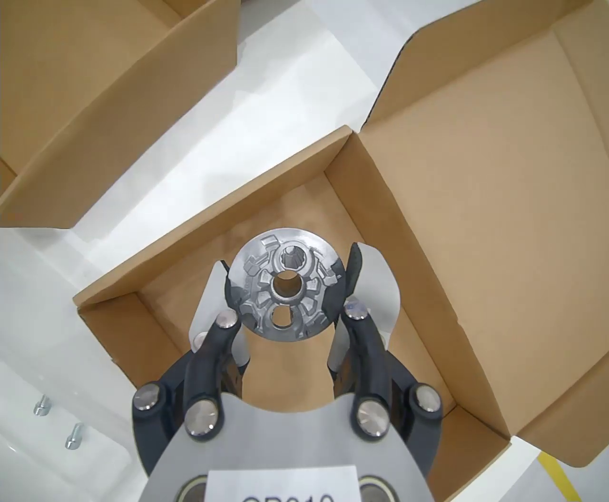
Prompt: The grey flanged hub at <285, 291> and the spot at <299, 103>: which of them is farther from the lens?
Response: The spot at <299, 103>

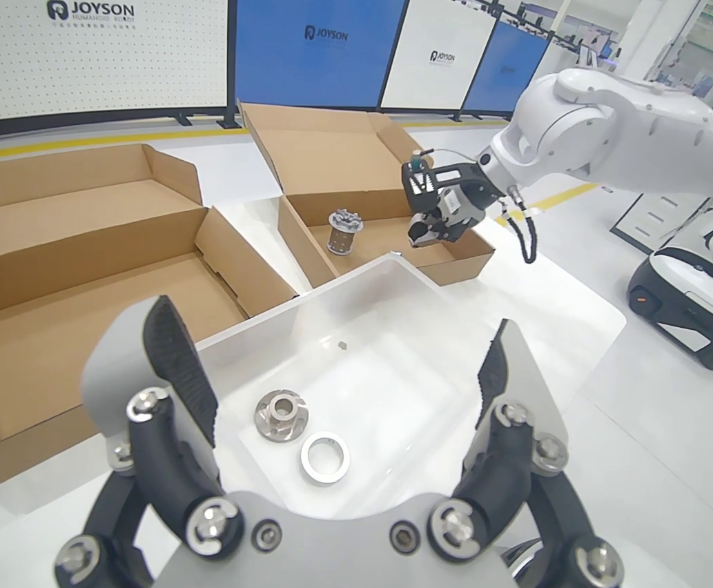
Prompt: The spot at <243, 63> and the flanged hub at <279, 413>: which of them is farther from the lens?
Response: The spot at <243, 63>

